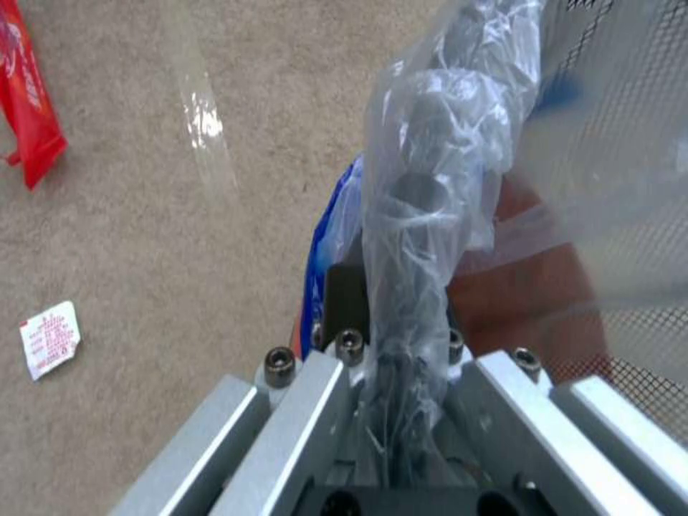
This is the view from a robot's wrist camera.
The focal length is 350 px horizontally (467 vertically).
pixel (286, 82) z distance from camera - 0.52 metres.
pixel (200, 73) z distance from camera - 0.49 metres.
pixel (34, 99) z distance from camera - 0.40 metres.
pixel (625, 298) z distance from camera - 0.19 metres.
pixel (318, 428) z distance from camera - 0.07 metres.
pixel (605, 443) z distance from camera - 0.07 metres.
